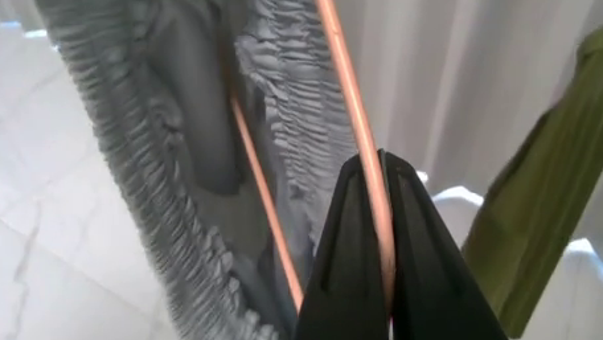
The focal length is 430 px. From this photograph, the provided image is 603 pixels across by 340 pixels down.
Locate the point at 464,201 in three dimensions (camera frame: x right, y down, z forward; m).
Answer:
(0.550, 0.106, 1.399)

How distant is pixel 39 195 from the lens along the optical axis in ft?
4.800

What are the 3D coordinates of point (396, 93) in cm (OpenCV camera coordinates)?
(29.2, -23.8, 130.5)

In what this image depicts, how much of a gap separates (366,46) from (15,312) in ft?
3.949

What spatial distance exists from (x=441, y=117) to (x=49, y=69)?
1.764m

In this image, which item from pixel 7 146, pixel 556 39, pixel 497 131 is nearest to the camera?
pixel 556 39

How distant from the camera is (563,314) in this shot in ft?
3.612

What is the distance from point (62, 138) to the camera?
1673 mm

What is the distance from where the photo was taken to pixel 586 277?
1.178 meters

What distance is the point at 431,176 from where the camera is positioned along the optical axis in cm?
138.3

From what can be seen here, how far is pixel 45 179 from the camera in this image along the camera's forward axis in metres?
1.515

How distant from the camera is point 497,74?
1.076 meters

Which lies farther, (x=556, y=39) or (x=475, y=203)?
(x=475, y=203)

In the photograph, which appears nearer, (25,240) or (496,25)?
(496,25)

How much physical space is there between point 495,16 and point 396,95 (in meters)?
0.388

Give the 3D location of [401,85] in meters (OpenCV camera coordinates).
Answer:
(0.301, -0.256, 1.272)

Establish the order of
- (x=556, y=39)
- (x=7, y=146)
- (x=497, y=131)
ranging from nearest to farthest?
(x=556, y=39)
(x=497, y=131)
(x=7, y=146)

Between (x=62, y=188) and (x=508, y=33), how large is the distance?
144.2cm

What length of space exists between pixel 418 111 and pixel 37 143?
138.7 centimetres

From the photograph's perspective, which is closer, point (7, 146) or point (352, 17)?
point (352, 17)

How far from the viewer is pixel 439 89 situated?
1.205 meters

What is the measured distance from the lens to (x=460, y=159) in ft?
4.256

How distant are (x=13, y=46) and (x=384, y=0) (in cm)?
191.1
